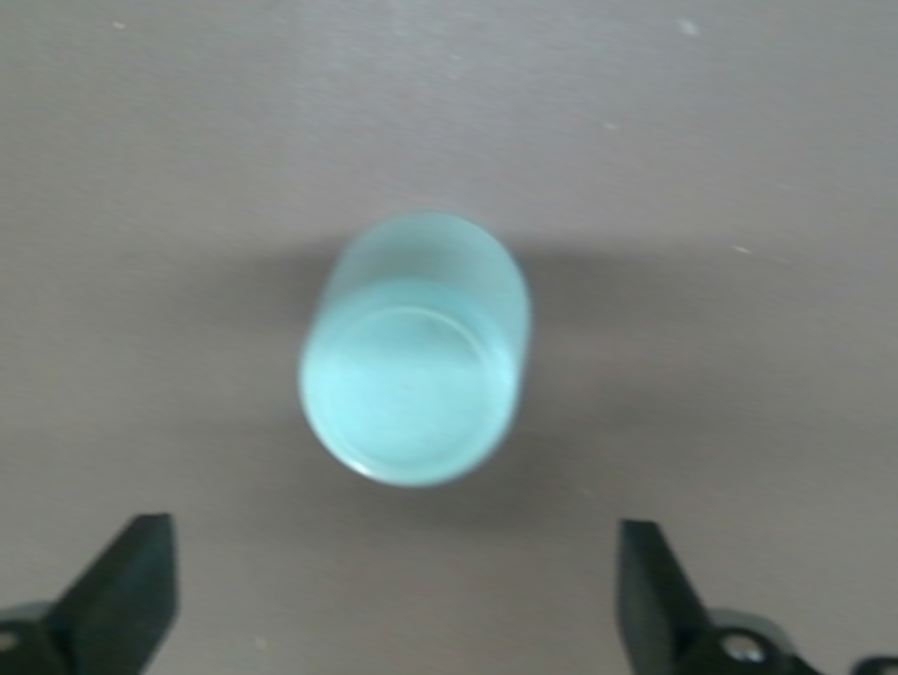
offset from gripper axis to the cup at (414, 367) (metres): right 0.00, then up 0.03
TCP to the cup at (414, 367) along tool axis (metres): 0.03
